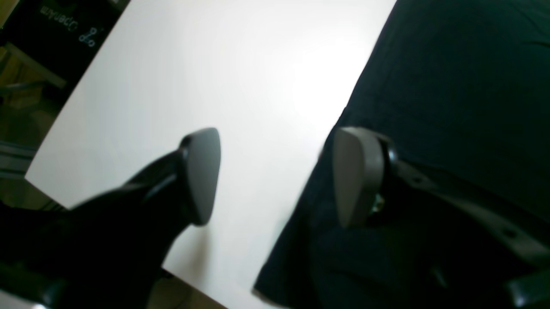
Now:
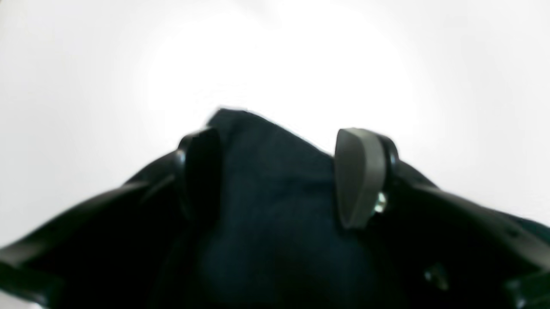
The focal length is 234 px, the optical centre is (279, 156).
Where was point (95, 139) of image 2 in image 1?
out of view
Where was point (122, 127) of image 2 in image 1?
out of view
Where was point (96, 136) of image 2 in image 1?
out of view
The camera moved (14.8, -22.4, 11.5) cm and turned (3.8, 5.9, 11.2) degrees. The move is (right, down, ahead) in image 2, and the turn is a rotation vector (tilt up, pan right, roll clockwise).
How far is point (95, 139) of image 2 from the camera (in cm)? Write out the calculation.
In image 1: out of view, so can't triangulate
Depth by eye ≈ 19.2 cm
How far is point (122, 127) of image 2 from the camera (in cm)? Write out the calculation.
In image 1: out of view, so can't triangulate
Depth by eye ≈ 19.2 cm
